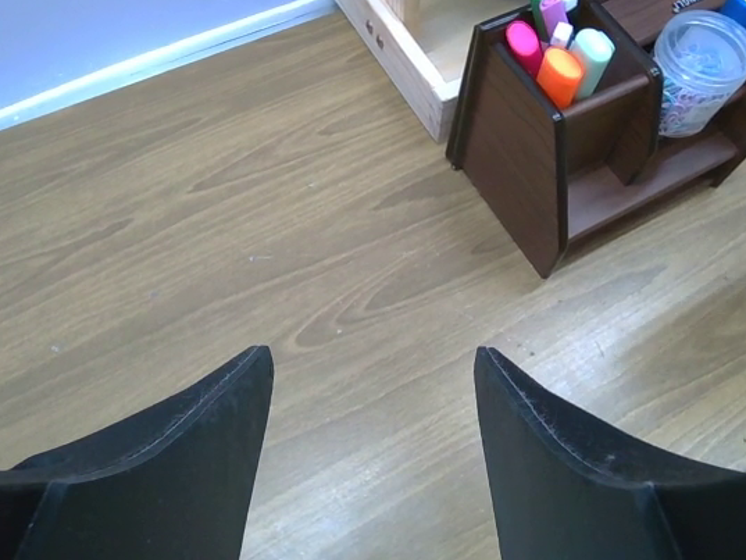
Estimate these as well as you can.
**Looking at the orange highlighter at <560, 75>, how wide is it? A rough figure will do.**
24 millimetres

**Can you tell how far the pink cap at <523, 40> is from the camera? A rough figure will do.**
327 millimetres

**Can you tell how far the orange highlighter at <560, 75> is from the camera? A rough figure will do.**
310 millimetres

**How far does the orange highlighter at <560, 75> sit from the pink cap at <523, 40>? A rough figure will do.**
37 millimetres

